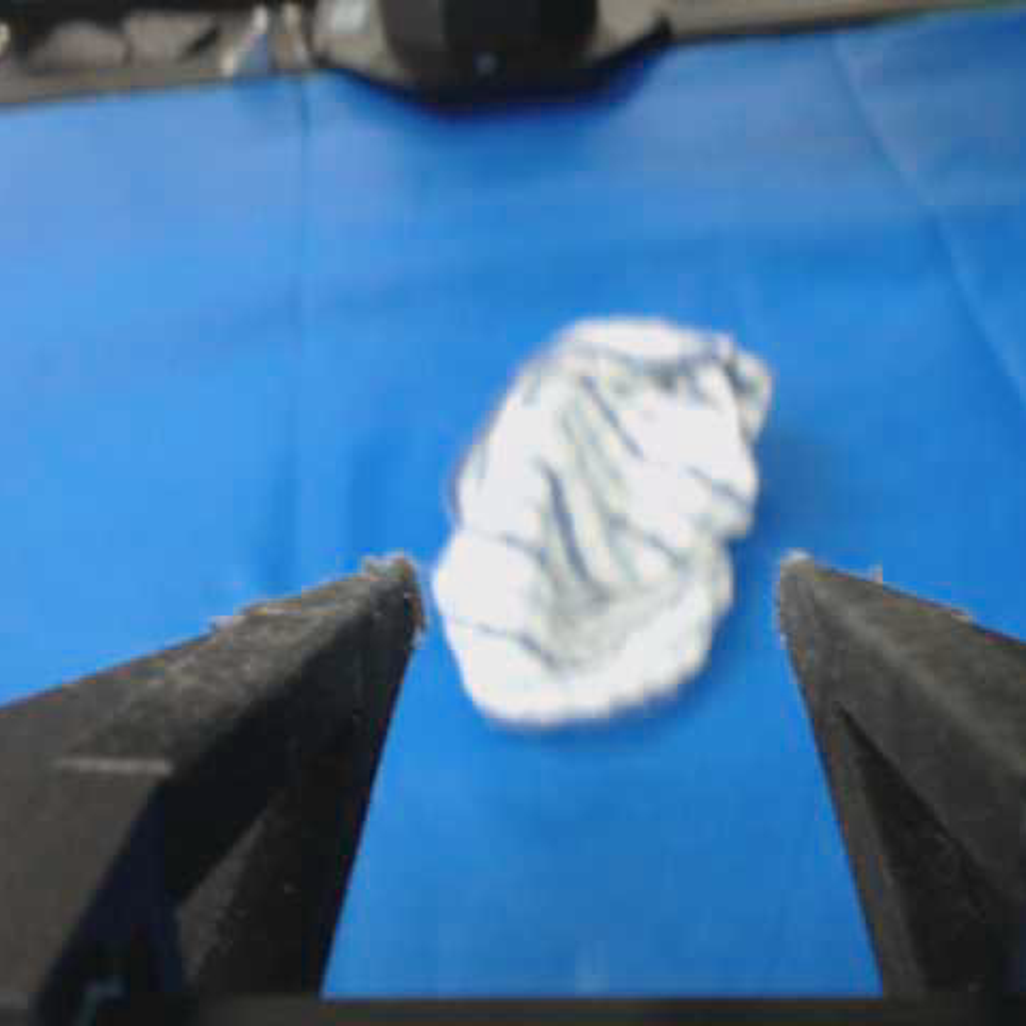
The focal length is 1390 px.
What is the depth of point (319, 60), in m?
0.764
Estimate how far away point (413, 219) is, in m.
0.642
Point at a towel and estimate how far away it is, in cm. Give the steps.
Pixel: (599, 516)
Edge pixels: (454, 493), (729, 556)
Apparent span = √((729 − 454)² + (556 − 493)²) = 282 px
True span ≈ 9.5 cm
Depth = focal length × true span / apparent span = 1390 × 9.5 / 282 = 46.8 cm
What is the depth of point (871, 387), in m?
0.533
